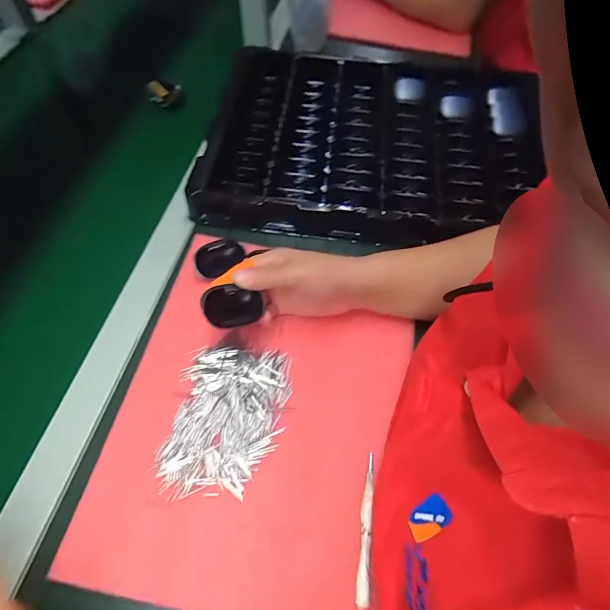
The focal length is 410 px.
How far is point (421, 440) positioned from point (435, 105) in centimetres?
52.6

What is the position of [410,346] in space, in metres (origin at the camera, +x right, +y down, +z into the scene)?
(0.108, 0.043, 0.418)

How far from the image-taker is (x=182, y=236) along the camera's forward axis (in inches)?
19.95

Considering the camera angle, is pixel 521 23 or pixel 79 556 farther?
pixel 521 23

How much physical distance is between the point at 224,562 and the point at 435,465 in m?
0.191

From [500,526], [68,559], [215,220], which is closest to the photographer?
[500,526]

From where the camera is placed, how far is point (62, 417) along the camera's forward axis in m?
0.380

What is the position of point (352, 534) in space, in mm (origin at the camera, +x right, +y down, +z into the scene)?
(38, 185, 331)

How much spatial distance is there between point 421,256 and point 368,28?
0.710 metres

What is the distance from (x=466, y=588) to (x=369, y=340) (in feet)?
0.867

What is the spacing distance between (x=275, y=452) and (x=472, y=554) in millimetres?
206

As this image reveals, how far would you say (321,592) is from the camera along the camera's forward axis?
30.9 centimetres

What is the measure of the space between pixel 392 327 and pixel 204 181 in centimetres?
28.3

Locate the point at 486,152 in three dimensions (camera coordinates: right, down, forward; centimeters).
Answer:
(24.5, -20.6, 55.2)

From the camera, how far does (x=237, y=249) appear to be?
456 mm

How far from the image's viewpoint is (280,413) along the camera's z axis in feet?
1.247

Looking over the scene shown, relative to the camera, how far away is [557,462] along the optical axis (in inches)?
6.45

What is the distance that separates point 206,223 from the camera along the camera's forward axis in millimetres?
506

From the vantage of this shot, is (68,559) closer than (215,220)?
Yes

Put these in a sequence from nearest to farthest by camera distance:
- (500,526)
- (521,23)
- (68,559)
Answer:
1. (500,526)
2. (68,559)
3. (521,23)

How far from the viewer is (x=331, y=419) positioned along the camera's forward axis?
378mm

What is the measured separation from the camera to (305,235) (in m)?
0.504
